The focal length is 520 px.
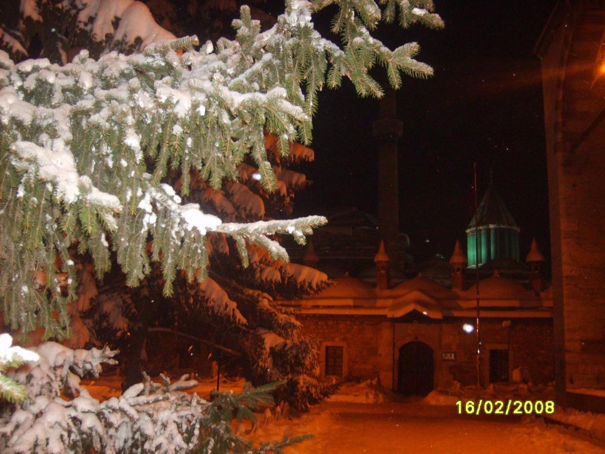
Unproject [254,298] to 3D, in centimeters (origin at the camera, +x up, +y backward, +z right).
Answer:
(-125, -901, -83)

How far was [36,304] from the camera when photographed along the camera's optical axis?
104 inches

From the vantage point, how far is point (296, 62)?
231 centimetres

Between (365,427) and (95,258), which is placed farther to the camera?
(365,427)

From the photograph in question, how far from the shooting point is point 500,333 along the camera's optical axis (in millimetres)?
18469

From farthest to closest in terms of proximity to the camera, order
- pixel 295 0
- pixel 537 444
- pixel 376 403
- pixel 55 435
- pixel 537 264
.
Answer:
pixel 537 264, pixel 376 403, pixel 537 444, pixel 55 435, pixel 295 0

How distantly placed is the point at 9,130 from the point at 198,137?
2.53 feet

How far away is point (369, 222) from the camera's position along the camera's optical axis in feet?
105

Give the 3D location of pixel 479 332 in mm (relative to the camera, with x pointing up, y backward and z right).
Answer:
(-3791, -18594, 6392)

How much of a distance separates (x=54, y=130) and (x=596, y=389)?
1338 centimetres

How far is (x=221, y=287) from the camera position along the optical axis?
28.9ft

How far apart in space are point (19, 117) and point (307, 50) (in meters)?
1.22

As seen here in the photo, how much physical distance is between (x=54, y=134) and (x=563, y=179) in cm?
1339

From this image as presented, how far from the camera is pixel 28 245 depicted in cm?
211

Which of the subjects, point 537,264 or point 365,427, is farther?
point 537,264

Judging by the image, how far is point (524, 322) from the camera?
60.3 ft

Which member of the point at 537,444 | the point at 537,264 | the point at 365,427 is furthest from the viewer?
the point at 537,264

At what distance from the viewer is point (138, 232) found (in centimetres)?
232

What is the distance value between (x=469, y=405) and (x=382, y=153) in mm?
15449

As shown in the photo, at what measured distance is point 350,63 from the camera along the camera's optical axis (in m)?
2.29

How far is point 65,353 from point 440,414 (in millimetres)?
12740

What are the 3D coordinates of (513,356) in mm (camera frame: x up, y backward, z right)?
(-4576, -18172, 7455)

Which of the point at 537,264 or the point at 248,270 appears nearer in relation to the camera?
the point at 248,270
